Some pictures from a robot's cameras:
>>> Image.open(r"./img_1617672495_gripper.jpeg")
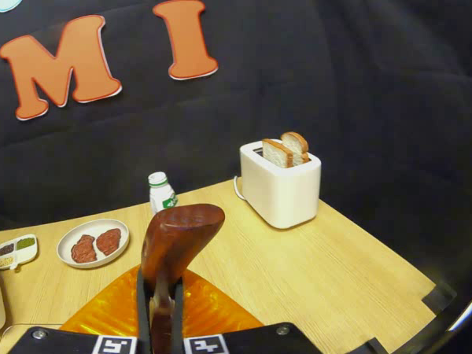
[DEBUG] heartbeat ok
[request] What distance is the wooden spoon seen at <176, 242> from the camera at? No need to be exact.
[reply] 9 centimeters
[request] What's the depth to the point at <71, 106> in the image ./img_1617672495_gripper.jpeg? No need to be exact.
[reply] 60 centimeters
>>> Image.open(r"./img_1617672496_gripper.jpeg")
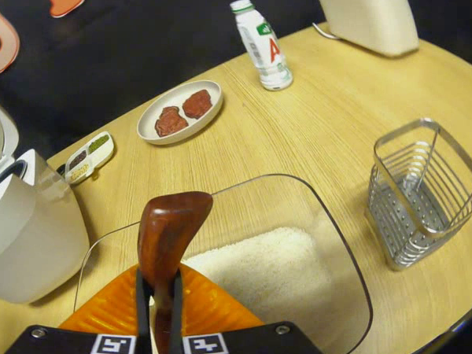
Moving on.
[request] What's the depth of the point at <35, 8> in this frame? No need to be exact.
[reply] 37 centimeters
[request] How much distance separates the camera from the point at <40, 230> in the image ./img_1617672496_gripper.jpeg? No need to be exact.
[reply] 23 centimeters
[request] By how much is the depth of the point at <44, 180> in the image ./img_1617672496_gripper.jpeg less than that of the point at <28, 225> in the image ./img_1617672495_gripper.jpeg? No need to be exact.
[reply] 41 centimeters
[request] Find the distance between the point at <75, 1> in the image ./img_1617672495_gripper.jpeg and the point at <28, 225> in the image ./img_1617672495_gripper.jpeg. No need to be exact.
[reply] 94 centimeters
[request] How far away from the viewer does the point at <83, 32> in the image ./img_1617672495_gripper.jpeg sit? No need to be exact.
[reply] 52 centimeters
